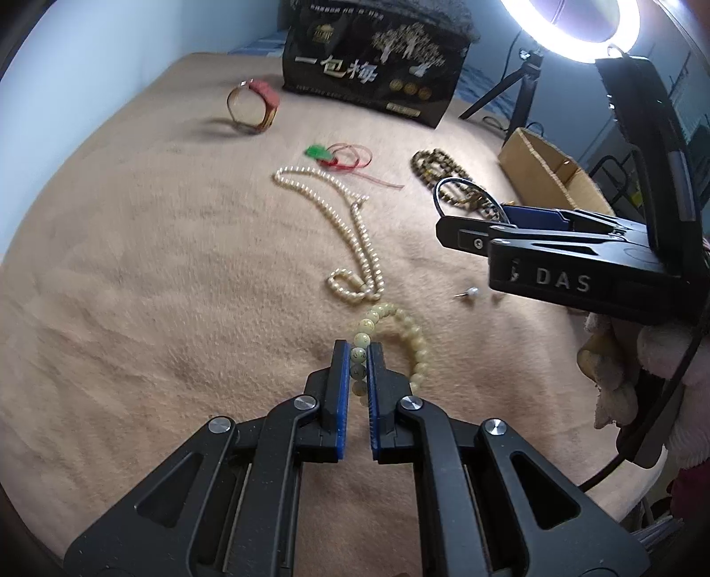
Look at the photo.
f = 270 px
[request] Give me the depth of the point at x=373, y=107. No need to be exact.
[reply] 320 millimetres
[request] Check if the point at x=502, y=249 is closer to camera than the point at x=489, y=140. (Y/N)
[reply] Y
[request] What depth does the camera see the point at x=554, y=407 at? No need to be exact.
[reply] 156 millimetres
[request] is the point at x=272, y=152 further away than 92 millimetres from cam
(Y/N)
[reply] Y
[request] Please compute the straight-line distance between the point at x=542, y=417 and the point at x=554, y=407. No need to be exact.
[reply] 19 millimetres
